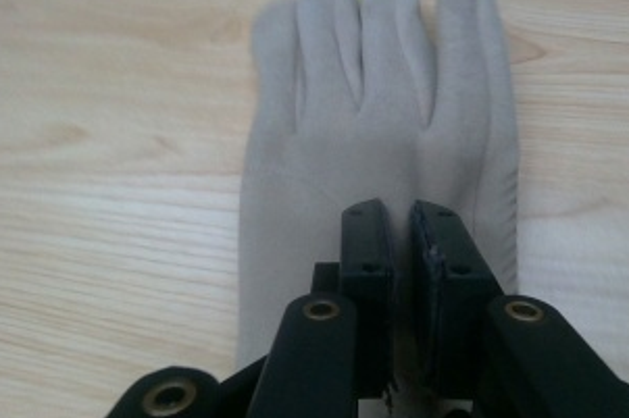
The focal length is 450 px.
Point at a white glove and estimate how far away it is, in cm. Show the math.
Pixel: (384, 121)
Edge pixels: (247, 166), (516, 171)
Size in the image = sqrt((516 - 247)**2 + (171 - 166)**2) = 269 px
Real size ~ 8.2 cm
Depth = focal length * real size / size in the image = 450 * 8.2 / 269 = 13.7 cm
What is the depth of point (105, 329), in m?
0.131
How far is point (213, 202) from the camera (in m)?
0.148
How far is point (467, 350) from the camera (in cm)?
7.6
